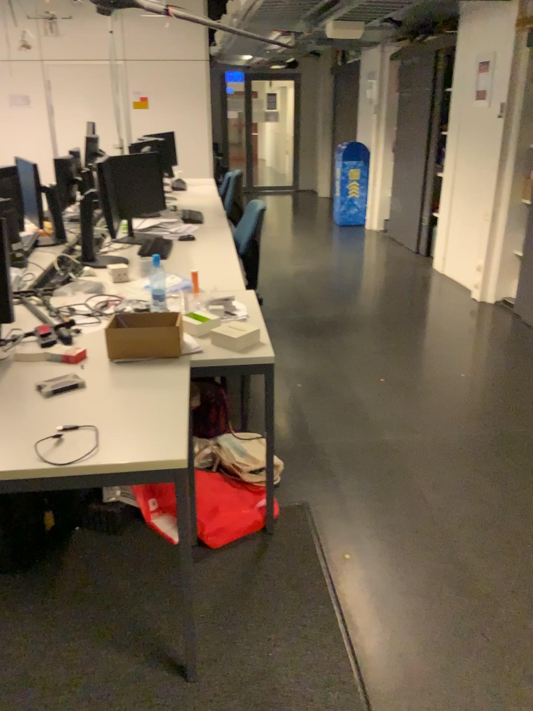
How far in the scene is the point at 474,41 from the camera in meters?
4.47

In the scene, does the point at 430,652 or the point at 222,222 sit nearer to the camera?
the point at 430,652

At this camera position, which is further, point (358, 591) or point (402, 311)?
point (402, 311)

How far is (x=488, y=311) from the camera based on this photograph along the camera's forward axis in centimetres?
464

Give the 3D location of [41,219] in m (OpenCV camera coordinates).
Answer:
(-1.27, -0.73, 3.37)

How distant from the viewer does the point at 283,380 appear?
3.52 meters

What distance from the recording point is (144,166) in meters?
3.81

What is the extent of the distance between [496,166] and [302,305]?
180 centimetres

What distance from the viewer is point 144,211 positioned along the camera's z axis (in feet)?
12.5

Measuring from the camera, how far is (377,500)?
243 centimetres

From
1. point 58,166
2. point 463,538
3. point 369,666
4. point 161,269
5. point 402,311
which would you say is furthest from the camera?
point 402,311

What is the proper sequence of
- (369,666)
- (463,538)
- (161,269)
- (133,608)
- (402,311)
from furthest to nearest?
(402,311) → (161,269) → (463,538) → (133,608) → (369,666)

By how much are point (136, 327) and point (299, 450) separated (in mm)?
1144

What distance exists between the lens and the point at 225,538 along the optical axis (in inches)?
84.1

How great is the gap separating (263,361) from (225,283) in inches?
39.1

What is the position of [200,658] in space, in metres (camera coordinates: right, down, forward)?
(-0.19, 0.90, 1.72)

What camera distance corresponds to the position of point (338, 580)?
201cm

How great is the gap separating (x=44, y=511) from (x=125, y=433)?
0.97m

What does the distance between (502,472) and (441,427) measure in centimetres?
43

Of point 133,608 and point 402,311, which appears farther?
point 402,311

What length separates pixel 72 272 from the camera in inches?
120

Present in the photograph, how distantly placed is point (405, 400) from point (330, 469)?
0.83m

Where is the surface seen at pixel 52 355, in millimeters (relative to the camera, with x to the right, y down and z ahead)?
(-697, 26, 1950)
